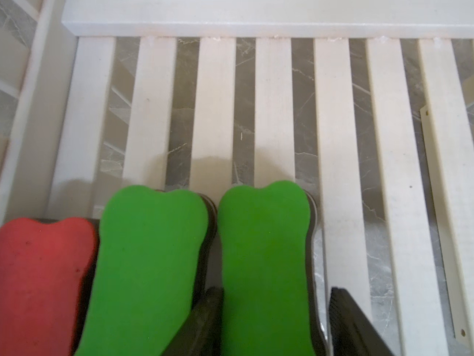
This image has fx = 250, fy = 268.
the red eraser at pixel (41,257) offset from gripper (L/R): 8.2cm left
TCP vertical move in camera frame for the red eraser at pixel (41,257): up
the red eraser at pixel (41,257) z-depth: 8.6cm
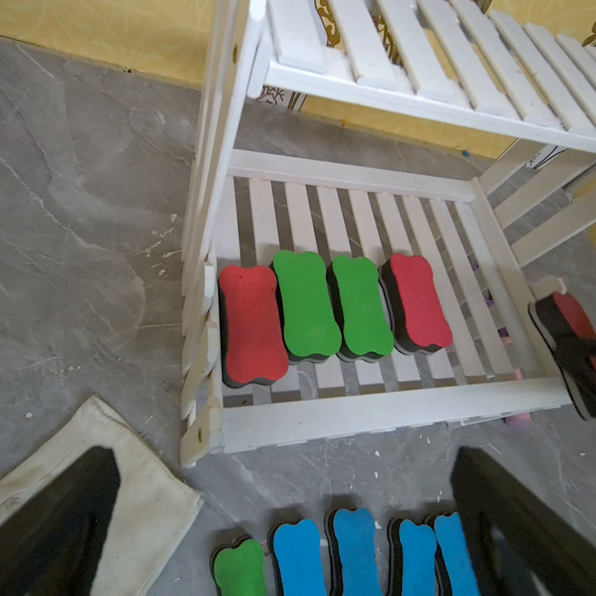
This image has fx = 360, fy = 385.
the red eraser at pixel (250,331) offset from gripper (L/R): 1.7cm left
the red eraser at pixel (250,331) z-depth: 21.3cm
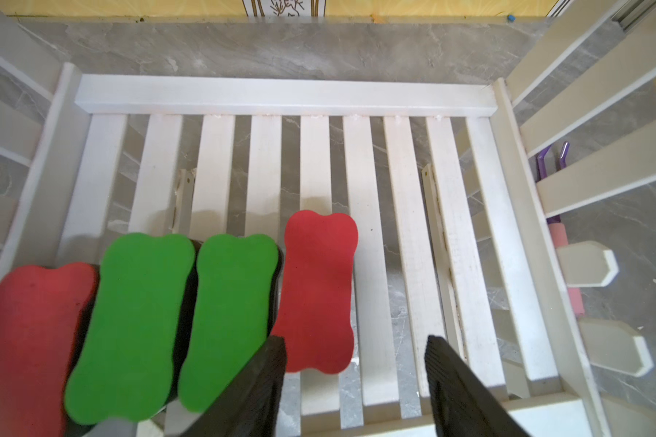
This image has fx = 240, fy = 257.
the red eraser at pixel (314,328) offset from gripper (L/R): 1.7cm left
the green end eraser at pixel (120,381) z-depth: 9.8cm
